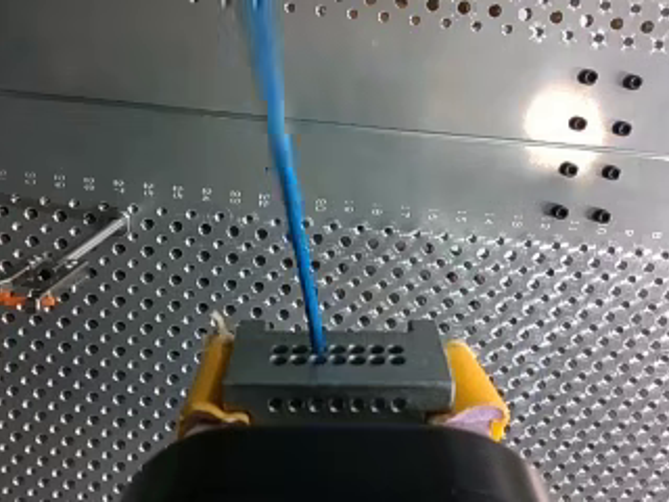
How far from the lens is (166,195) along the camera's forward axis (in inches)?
17.25

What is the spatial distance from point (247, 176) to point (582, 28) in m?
0.239

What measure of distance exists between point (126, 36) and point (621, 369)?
1.402 ft

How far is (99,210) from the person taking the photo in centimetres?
44.0

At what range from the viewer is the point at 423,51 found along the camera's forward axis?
0.415 m

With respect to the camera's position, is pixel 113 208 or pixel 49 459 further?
pixel 49 459

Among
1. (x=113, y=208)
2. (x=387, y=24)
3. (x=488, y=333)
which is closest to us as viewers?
(x=387, y=24)

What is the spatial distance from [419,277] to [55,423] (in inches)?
11.90

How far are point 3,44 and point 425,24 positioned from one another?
0.272 metres

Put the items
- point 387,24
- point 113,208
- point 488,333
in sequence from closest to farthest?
point 387,24 < point 113,208 < point 488,333

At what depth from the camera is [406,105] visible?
16.71 inches

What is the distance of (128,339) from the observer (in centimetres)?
46.7

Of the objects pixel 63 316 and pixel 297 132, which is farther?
pixel 63 316

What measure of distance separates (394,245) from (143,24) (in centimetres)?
22.2

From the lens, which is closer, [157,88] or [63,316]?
[157,88]

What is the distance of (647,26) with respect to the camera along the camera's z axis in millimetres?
414

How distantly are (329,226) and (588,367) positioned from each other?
0.226 m

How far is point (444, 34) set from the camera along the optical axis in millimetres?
413

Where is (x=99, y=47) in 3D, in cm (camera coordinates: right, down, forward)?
(-15.2, -13.2, 41.1)

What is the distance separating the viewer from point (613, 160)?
43.7 cm

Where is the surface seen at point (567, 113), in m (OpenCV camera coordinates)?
(0.156, -0.092, 0.428)

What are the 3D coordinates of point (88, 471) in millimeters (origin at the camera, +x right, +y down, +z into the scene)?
(-196, 176, 497)

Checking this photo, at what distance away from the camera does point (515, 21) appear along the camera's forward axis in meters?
0.411
